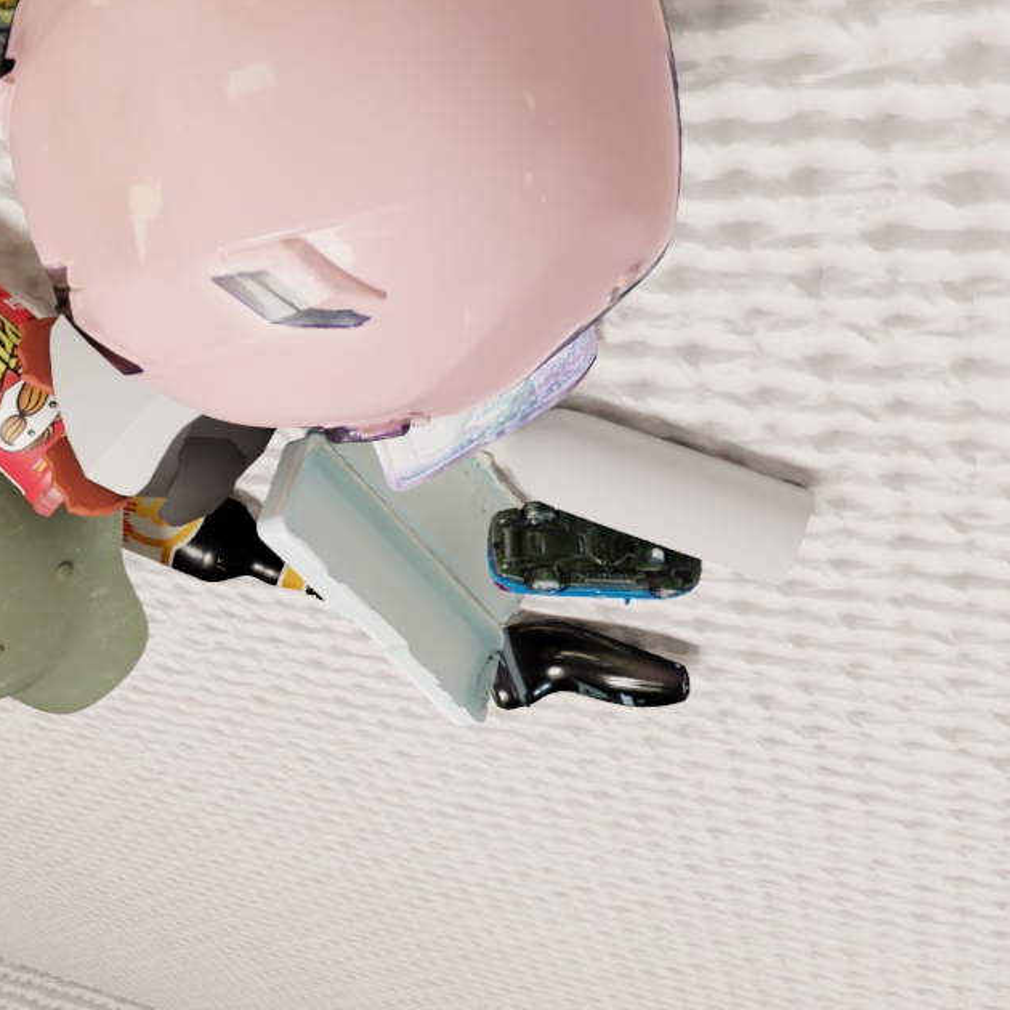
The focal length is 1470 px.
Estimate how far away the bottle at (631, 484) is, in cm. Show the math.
Edges: (497, 442), (800, 546)
Physical size parallel to the image plane ≈ 16.8 cm
Size in the image = sqrt((800 - 497)^2 + (546 - 442)^2) = 320 px
Distance = focal length * physical size / size in the image = 1470 * 16.8 / 320 = 77.2 cm
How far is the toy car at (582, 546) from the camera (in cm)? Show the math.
Edges: (488, 549), (701, 562)
Physical size parallel to the image plane ≈ 11.9 cm
Size in the image = sqrt((701 - 488)^2 + (562 - 549)^2) = 213 px
Distance = focal length * physical size / size in the image = 1470 * 11.9 / 213 = 82.1 cm
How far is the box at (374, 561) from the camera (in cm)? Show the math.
Edges: (284, 446), (500, 655)
Physical size parallel to the image plane ≈ 16.6 cm
Size in the image = sqrt((500 - 284)^2 + (655 - 446)^2) = 301 px
Distance = focal length * physical size / size in the image = 1470 * 16.6 / 301 = 81.1 cm
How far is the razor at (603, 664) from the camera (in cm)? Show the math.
Edges: (494, 678), (689, 674)
Physical size parallel to the image plane ≈ 12.7 cm
Size in the image = sqrt((689 - 494)^2 + (678 - 674)^2) = 195 px
Distance = focal length * physical size / size in the image = 1470 * 12.7 / 195 = 95.7 cm
